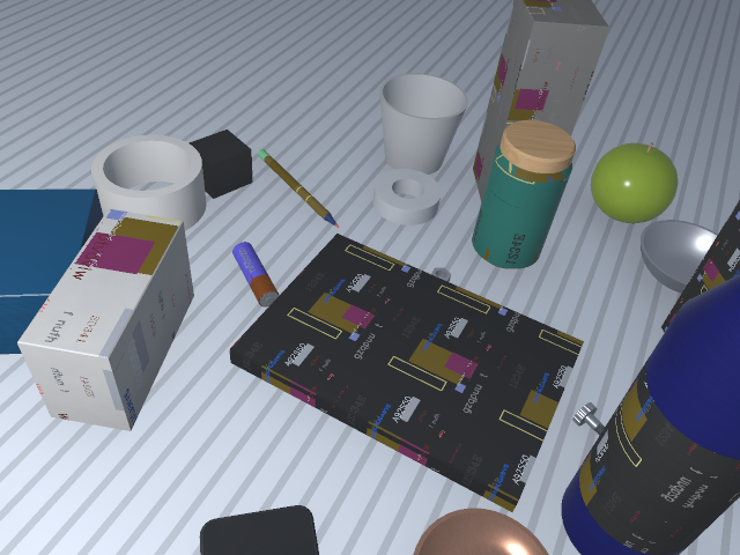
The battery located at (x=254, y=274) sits 55.4 cm from the camera.
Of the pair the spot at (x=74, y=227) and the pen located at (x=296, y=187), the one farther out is the pen located at (x=296, y=187).
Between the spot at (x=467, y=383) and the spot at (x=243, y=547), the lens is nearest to the spot at (x=243, y=547).
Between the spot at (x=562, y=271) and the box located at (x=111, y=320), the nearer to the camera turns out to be the box located at (x=111, y=320).
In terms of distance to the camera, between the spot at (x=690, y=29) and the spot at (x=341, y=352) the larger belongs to the spot at (x=690, y=29).
